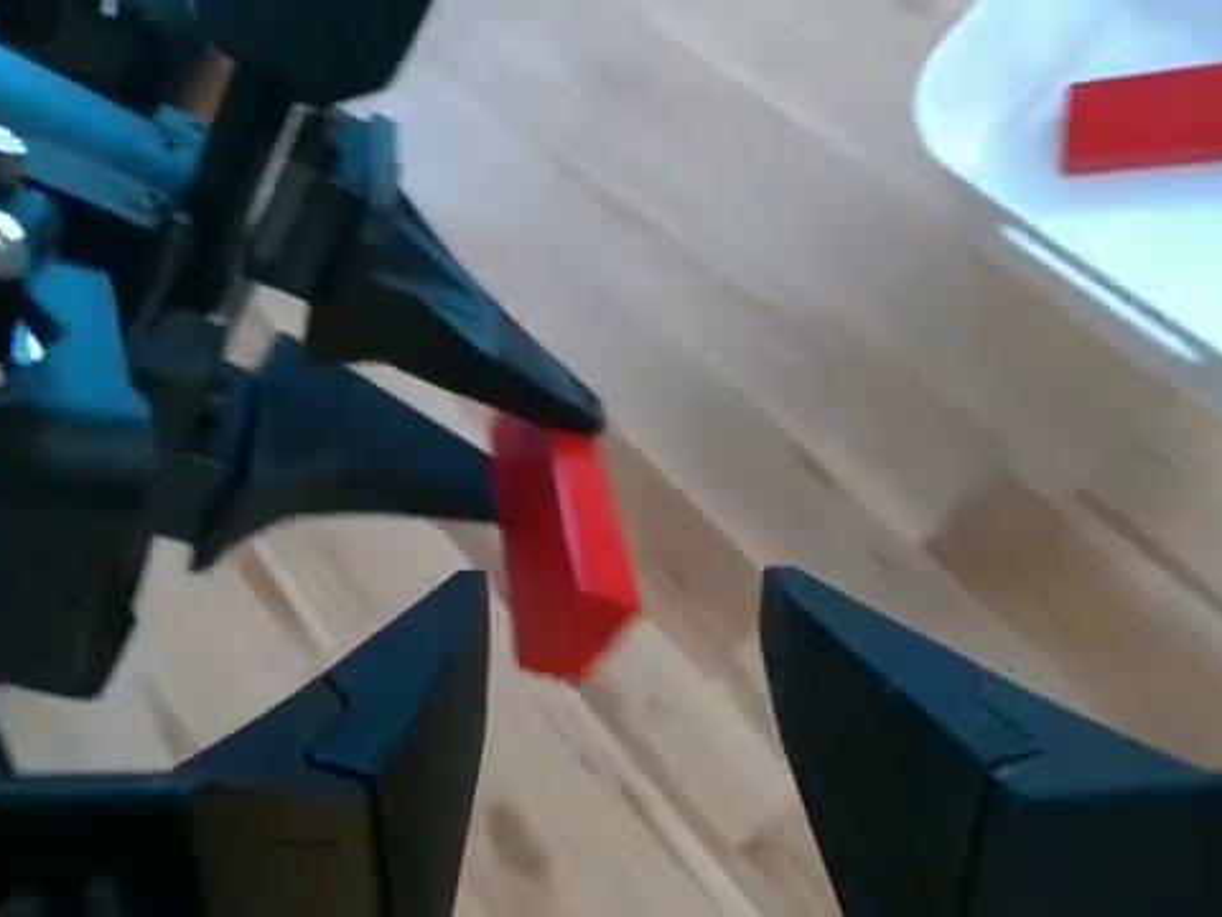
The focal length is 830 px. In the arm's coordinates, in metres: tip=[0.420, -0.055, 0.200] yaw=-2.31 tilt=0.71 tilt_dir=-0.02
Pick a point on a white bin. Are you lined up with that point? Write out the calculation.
White bin: pixel (1192, 255)
Going straight down, the gripper lands at: (877, 597)
Offset right in the image ≈ 0.099 m
Offset up in the image ≈ 0.105 m
Image right, in the arm's axes = (cos(yaw), sin(yaw)) = (cos(-2.31), sin(-2.31)) = (-0.674, -0.739)
Image up, in the arm's axes = (-sin(yaw), cos(yaw)) = (0.739, -0.674)
Move = offset right × image right + offset up × image up = 0.099 × (-0.674, -0.739) + 0.105 × (0.739, -0.674) = (0.011, -0.144) m
Target = tip + move = (0.420, -0.055) + (0.011, -0.144) = (0.431, -0.199) m
Length of the move = √(0.011² + (-0.144)²) = 0.144 m
Lined up (within 0.02 m)? 0.144 ≥ 0.02, so no
